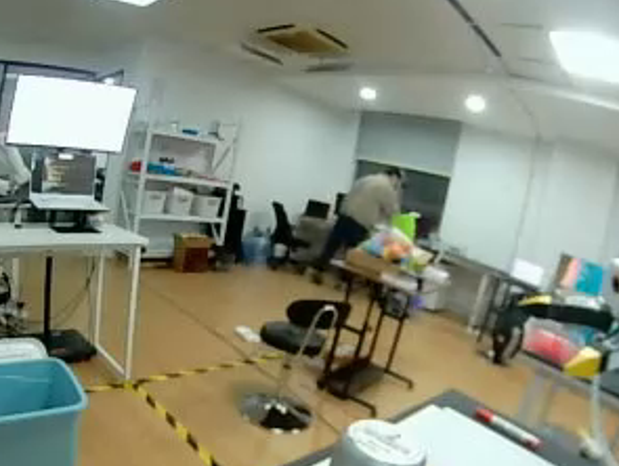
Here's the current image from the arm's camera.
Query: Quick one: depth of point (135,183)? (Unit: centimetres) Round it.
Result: roughly 440 centimetres
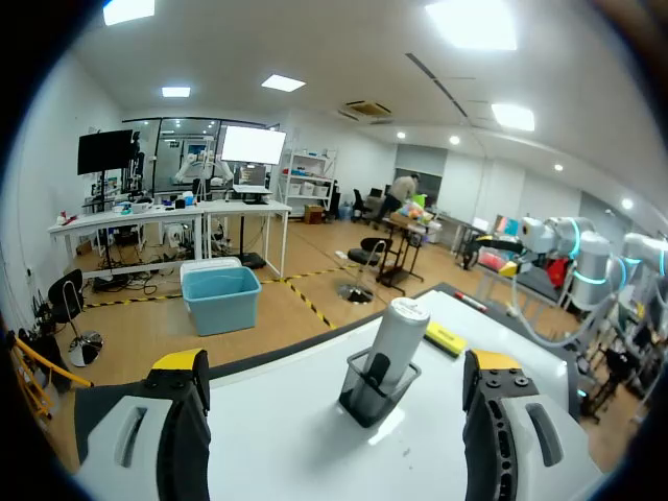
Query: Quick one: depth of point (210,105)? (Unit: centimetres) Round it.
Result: roughly 353 centimetres
